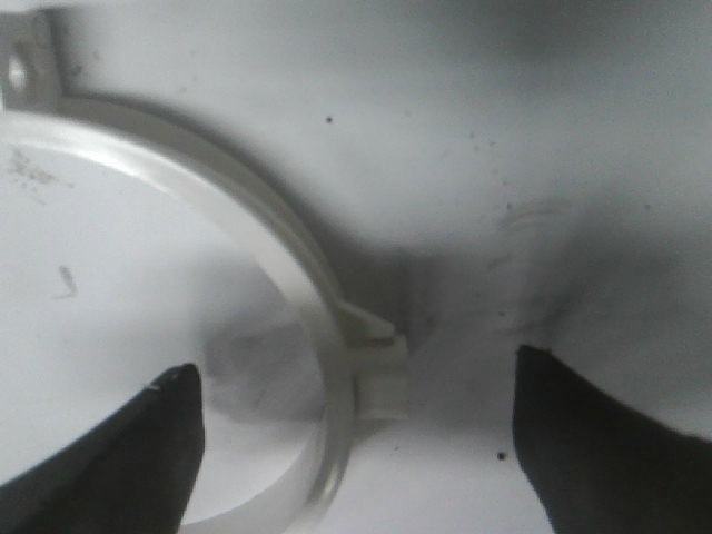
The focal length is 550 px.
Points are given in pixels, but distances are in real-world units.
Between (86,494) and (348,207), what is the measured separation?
0.072 metres

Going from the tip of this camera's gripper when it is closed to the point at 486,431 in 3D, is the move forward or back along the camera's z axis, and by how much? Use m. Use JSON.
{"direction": "forward", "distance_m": 0.024}

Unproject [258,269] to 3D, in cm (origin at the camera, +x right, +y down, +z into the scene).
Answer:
(-2.1, 0.4, 12.4)

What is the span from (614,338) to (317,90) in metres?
0.090

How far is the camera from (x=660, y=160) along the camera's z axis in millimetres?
117

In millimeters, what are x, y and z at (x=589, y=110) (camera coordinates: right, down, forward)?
(49, -29, 113)

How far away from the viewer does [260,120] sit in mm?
113

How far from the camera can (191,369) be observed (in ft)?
0.371

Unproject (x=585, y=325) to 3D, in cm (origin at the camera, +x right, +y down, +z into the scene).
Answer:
(5.5, 1.7, 13.0)

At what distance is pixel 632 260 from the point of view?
125 millimetres

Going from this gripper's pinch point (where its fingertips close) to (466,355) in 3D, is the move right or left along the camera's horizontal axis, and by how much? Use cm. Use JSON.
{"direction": "right", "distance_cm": 2.5}

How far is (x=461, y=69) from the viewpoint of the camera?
110mm

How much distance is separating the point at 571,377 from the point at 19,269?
0.118m

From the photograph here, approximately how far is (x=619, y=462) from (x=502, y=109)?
69 mm

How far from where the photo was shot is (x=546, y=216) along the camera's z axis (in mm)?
121

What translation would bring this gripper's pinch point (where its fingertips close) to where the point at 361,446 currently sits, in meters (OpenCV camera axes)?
(-0.001, 0.017, 0.025)

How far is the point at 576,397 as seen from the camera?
0.093 metres

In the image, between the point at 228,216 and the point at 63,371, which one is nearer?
the point at 228,216

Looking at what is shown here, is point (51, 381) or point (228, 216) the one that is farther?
point (51, 381)

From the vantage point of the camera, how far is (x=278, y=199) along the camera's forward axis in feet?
0.377

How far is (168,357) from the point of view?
13.1 cm

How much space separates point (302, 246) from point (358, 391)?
0.110 ft

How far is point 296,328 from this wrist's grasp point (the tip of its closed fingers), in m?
0.025

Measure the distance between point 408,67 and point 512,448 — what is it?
9.8 cm
